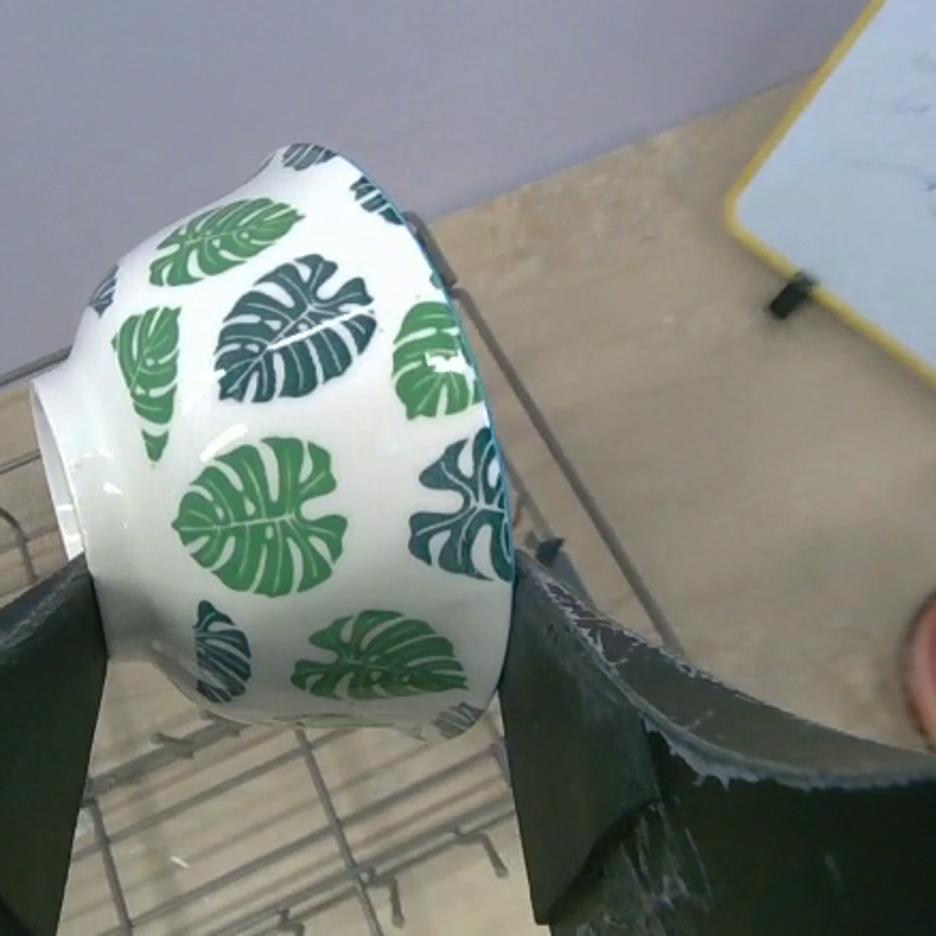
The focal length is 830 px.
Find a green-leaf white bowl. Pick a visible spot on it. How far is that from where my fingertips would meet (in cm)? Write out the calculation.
Where the fingertips would meet: at (306, 570), depth ~ 14.8 cm
Green-leaf white bowl: at (268, 443), depth ~ 12.0 cm
Ahead = object depth - fingertip depth = 12.0 - 14.8 = -2.8 cm
Right of the fingertips ~ -0.4 cm
Down from the fingertips ~ -2.3 cm
Total distance = sqrt(ahead**2 + right**2 + down**2) = sqrt((-2.8)**2 + (-0.4)**2 + (-2.3)**2) = 3.6 cm
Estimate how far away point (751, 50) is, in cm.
57.4
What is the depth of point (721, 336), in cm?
52.9
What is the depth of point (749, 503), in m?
0.481
